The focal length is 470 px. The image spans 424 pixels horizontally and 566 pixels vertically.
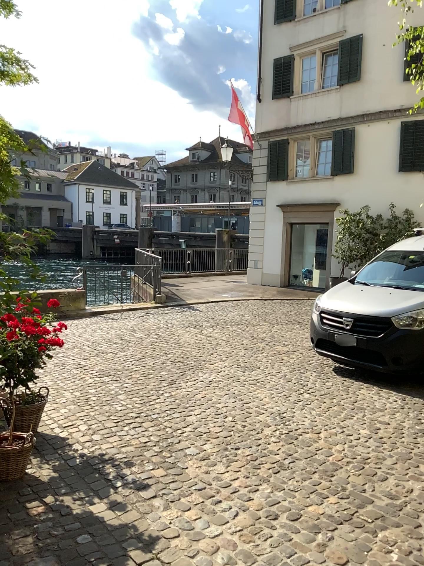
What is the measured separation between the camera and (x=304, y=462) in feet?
10.9

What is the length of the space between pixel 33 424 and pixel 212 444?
51.8 inches

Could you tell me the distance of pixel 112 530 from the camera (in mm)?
2541

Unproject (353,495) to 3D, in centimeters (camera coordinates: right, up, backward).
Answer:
(86, -131, -289)

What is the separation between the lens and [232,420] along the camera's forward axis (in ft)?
13.5

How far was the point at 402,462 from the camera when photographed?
336 cm

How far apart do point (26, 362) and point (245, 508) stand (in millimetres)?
1702

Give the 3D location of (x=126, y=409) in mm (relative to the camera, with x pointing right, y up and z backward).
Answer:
(-805, -1180, -4344)

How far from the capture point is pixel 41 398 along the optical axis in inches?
132

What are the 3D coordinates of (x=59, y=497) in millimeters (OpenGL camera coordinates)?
(-936, -1318, -2867)

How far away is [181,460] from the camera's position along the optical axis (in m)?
3.34

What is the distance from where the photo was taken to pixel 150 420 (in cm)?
408

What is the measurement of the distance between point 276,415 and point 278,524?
167 centimetres

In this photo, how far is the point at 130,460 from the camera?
335 centimetres

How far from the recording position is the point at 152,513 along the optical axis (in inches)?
106
